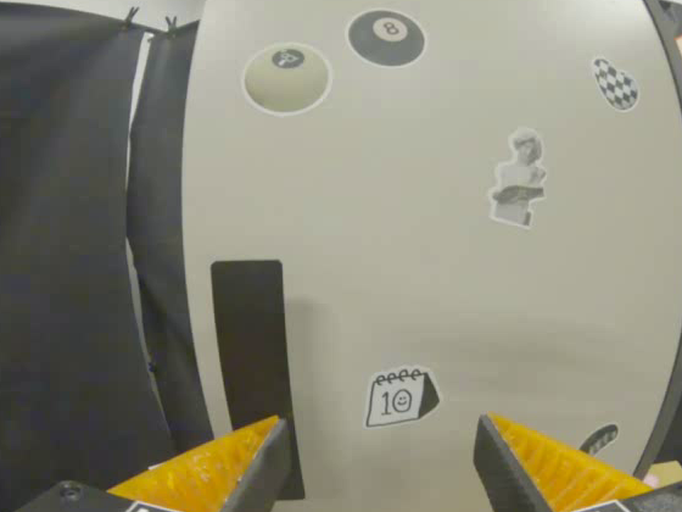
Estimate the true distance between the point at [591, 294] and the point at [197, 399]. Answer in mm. 1028
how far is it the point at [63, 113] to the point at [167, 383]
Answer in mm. 945
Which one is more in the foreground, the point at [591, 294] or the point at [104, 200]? point at [591, 294]
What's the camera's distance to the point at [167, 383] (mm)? 1010
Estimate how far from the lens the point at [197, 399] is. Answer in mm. 977
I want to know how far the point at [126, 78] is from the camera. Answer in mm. 958
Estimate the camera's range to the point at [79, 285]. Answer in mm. 877
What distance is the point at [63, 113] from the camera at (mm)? 826
